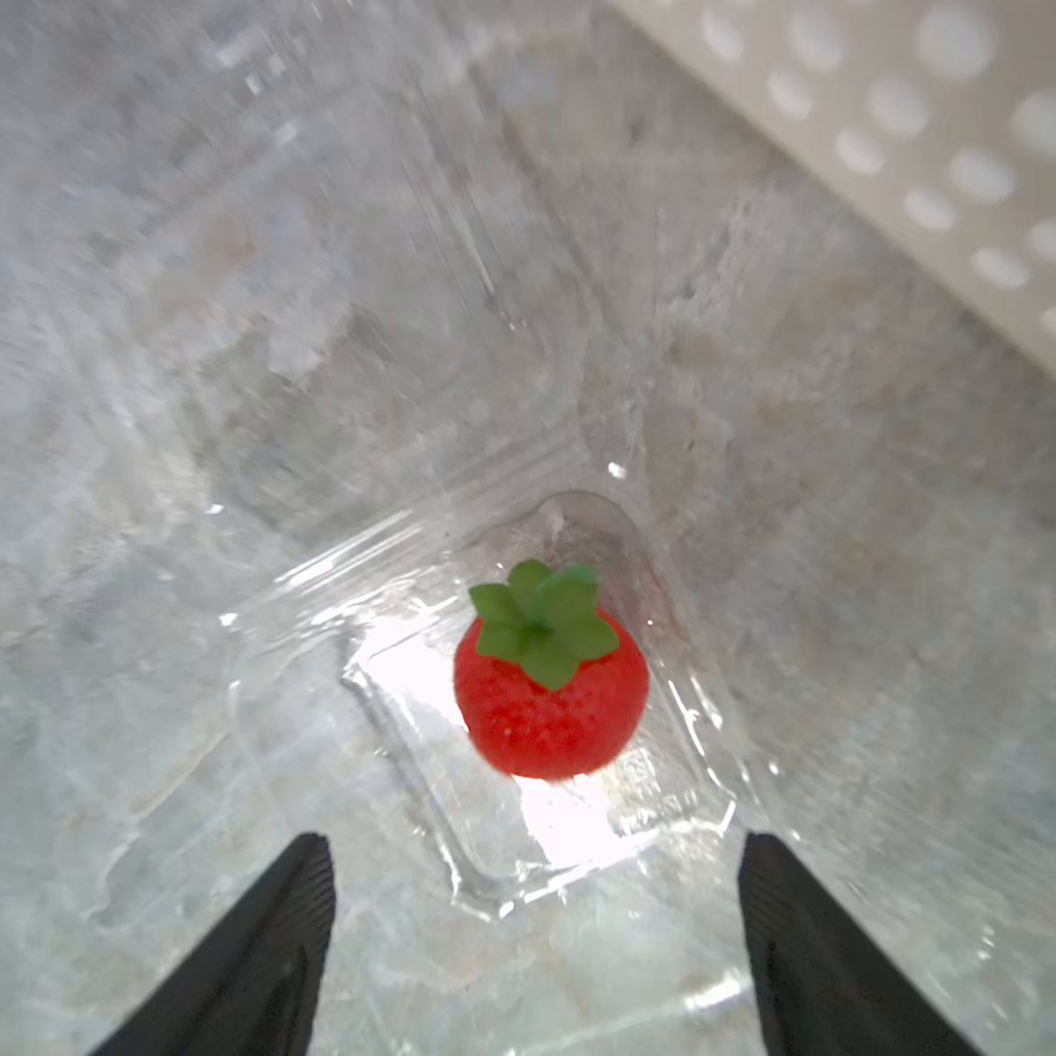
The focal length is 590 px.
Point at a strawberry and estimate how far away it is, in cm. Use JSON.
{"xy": [551, 669], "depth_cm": 11.6}
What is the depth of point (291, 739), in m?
0.161
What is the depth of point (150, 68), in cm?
14.0
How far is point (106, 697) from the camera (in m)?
0.167
